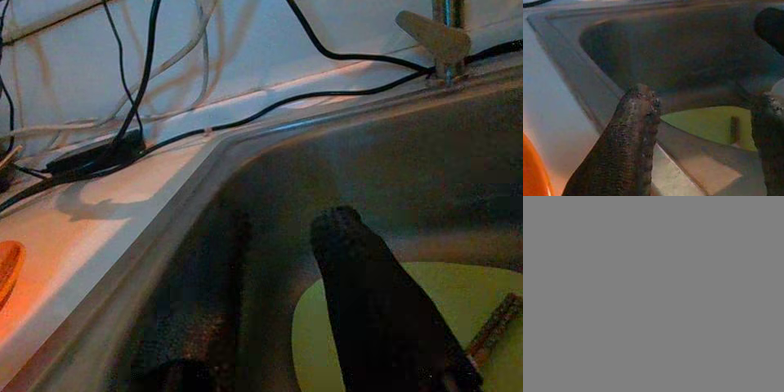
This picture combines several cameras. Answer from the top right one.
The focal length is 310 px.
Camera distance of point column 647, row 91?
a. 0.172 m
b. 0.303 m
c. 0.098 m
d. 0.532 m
c.

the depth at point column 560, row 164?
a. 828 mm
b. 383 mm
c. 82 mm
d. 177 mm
d.

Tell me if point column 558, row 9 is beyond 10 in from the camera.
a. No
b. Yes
b.

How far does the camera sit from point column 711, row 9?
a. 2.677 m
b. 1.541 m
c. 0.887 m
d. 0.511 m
d.

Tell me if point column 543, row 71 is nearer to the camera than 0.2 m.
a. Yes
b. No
b.

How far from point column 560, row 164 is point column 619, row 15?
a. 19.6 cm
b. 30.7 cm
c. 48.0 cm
b.

